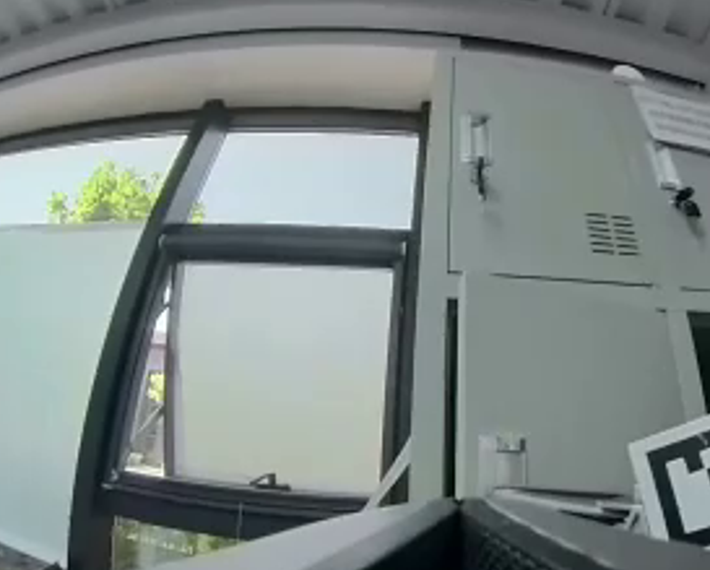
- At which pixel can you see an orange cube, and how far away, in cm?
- This photo doesn't show any orange cube.
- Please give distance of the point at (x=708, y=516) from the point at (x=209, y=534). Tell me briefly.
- My estimate is 123.3 centimetres.
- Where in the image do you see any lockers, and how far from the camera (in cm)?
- (x=557, y=253), 40.8 centimetres
